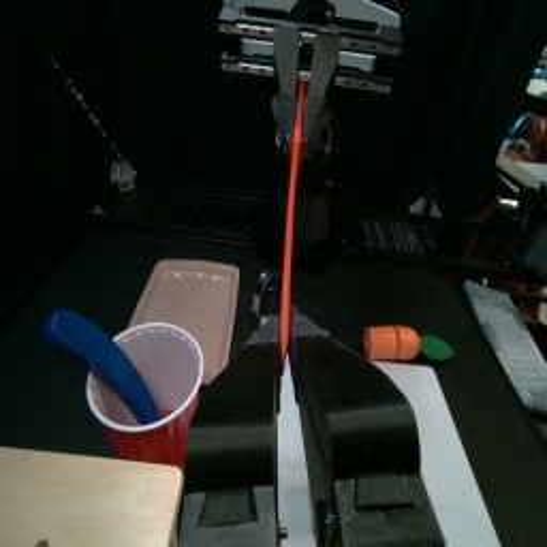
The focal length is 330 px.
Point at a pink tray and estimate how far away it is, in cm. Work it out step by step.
Position in the image: (197, 298)
Endpoints: (136, 312), (231, 326)
Apparent size = √((231 − 136)² + (326 − 312)²) = 96 px
Physical size ≈ 15.4 cm
Depth = focal length × physical size ÷ apparent size = 330 × 15.4 ÷ 96 = 52.9 cm
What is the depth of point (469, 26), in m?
0.640
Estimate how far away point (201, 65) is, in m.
0.782
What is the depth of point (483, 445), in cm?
41.9
